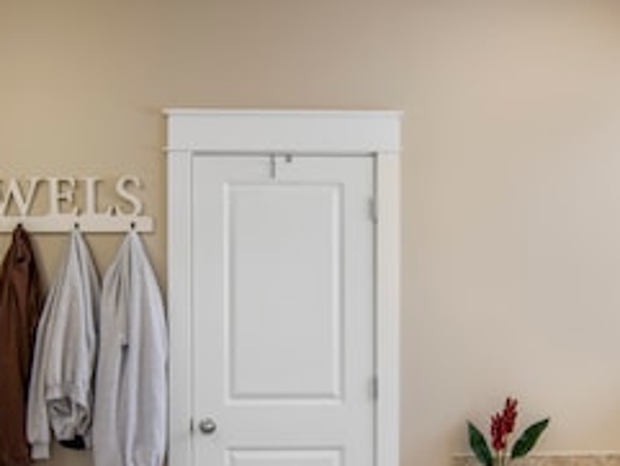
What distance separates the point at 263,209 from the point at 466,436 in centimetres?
119

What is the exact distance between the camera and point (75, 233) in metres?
3.25

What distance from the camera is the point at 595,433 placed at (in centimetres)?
334

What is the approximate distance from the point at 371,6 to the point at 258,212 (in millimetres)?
915

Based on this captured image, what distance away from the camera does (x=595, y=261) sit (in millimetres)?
3419

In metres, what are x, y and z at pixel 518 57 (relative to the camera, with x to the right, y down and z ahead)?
(0.82, -0.67, 3.50)

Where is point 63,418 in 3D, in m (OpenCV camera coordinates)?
(-0.91, 0.69, 3.09)

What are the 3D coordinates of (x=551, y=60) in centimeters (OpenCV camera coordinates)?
(95, -66, 350)

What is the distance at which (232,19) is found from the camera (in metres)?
3.45

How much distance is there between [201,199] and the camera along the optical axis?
334 centimetres

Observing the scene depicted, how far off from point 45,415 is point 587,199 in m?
2.24

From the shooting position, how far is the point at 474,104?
3.47 m

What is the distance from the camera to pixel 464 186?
3.42 m

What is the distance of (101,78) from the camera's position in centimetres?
339

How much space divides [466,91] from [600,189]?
65 centimetres

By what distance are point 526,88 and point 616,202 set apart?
0.57 meters

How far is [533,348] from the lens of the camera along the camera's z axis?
11.0ft

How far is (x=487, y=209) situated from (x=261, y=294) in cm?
95
